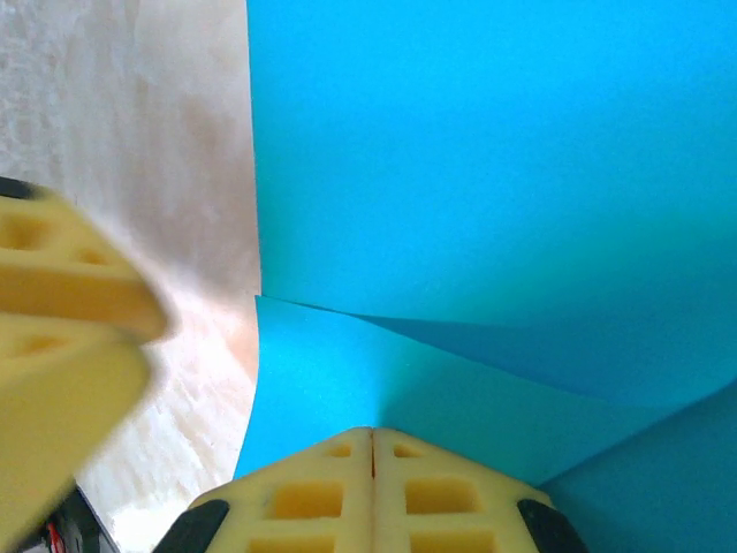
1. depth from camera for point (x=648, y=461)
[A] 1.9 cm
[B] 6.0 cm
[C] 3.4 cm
[B]
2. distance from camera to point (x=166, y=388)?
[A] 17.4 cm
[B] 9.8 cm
[A]
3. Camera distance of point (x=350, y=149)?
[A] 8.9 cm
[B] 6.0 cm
[A]
